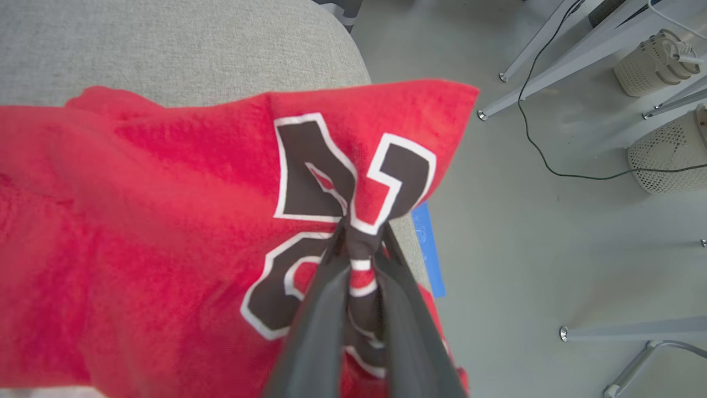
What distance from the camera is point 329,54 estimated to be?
25.6cm

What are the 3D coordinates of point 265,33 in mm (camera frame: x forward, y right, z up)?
(231, -74, 143)

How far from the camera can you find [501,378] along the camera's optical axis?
68.5 cm

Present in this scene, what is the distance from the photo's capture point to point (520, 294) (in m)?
0.77

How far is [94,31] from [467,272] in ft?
2.62

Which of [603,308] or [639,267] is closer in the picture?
[603,308]

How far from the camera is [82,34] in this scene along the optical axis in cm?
16.6

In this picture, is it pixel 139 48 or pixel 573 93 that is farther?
pixel 573 93

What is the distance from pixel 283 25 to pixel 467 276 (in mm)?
707

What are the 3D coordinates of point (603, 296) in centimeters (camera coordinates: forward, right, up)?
(85.2, 82.7, -32.0)

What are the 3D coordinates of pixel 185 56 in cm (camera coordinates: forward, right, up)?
(19.0, -11.9, 10.2)

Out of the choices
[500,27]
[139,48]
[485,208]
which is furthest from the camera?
[500,27]

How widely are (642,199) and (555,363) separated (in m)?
0.78

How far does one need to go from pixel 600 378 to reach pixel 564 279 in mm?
295

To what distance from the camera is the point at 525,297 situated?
0.77 meters

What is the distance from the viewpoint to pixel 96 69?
0.533 ft

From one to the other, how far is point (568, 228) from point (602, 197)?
225 mm

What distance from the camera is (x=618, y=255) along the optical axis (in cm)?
91.1

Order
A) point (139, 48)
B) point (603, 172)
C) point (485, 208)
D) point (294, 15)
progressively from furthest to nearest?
point (603, 172), point (485, 208), point (294, 15), point (139, 48)

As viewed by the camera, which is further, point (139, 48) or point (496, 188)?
point (496, 188)

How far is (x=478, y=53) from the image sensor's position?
1.07 meters

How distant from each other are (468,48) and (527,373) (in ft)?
3.71

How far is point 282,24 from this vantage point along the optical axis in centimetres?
24.5
